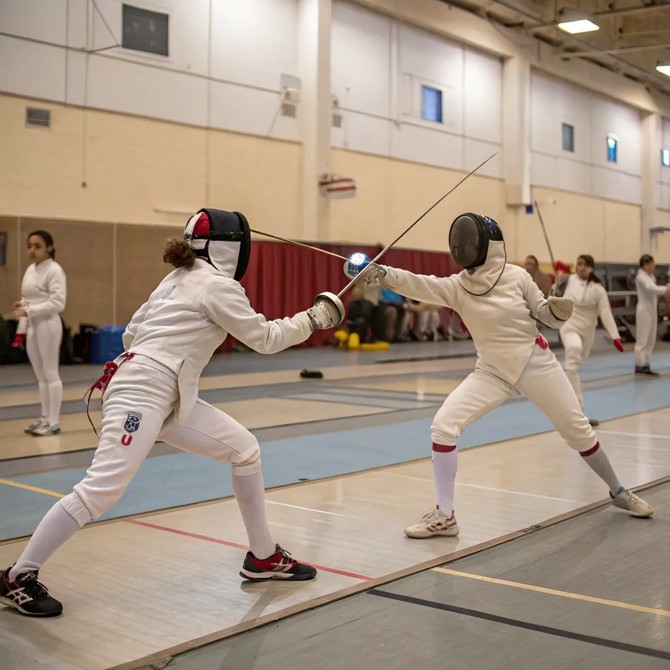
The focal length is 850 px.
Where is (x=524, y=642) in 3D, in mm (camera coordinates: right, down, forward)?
(549, 890, 2471)

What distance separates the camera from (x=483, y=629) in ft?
8.43

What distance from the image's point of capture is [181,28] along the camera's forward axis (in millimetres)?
13305

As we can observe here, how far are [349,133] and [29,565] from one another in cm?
1404

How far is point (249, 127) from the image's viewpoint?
14.4 m

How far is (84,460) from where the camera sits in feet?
17.0

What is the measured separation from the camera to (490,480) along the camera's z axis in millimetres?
4703

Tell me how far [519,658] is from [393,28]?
15.7 meters

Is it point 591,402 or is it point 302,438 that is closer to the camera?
point 302,438

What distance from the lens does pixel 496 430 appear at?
21.0ft

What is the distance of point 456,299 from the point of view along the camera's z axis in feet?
12.6

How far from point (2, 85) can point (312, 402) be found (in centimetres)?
675

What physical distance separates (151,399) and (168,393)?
64 millimetres

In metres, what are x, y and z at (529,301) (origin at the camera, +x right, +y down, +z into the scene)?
(0.88, -0.15, 3.85)

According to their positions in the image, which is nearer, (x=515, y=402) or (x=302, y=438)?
(x=302, y=438)

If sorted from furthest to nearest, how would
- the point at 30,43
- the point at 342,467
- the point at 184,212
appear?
the point at 184,212 → the point at 30,43 → the point at 342,467

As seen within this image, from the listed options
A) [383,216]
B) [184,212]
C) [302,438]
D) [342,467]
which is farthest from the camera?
[383,216]

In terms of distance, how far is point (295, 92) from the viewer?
14812 mm

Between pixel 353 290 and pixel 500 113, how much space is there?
6.61 metres

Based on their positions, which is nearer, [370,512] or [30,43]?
[370,512]

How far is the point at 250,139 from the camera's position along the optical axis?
14.5m

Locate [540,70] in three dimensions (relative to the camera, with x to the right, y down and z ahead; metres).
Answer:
(4.85, -6.23, 20.09)

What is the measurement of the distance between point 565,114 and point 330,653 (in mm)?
20529
